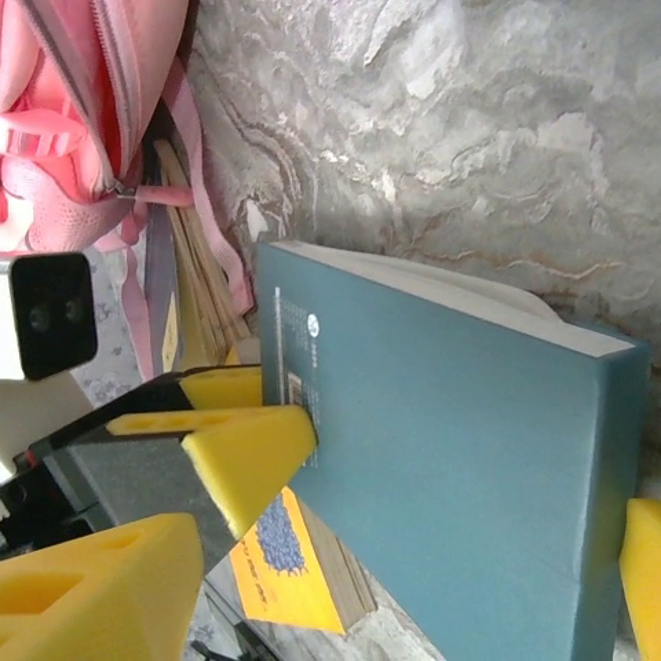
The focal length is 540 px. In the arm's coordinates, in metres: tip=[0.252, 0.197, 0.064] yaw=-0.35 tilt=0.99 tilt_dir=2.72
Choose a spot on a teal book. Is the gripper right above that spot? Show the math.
Teal book: pixel (471, 467)
Spot straight below the gripper: (491, 491)
Error right in the image ≈ -0.006 m
Error up in the image ≈ 0.001 m
Image right, in the arm's axes = (cos(yaw), sin(yaw)) = (cos(-0.35), sin(-0.35)) = (0.939, -0.343)
Image up, in the arm's axes = (-sin(yaw), cos(yaw)) = (0.343, 0.939)
Move = error right × image right + error up × image up = -0.006 × (0.939, -0.343) + 0.001 × (0.343, 0.939) = (-0.005, 0.003) m
New position = tip + move = (0.252, 0.197) + (-0.005, 0.003) = (0.247, 0.200) m
Distance to move = √((-0.005)² + 0.003²) = 0.006 m
Lined up (within 0.02 m)? 0.006 < 0.02, so yes
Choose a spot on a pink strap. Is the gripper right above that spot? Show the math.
Pink strap: pixel (178, 92)
Spot straight below the gripper: (491, 491)
Error right in the image ≈ -0.239 m
Error up in the image ≈ 0.081 m
Image right, in the arm's axes = (cos(yaw), sin(yaw)) = (cos(-0.35), sin(-0.35)) = (0.939, -0.343)
Image up, in the arm's axes = (-sin(yaw), cos(yaw)) = (0.343, 0.939)
Move = error right × image right + error up × image up = -0.239 × (0.939, -0.343) + 0.081 × (0.343, 0.939) = (-0.197, 0.158) m
New position = tip + move = (0.252, 0.197) + (-0.197, 0.158) = (0.055, 0.355) m
Distance to move = √((-0.197)² + 0.158²) = 0.253 m
Lined up (within 0.02 m)? 0.253 ≥ 0.02, so no
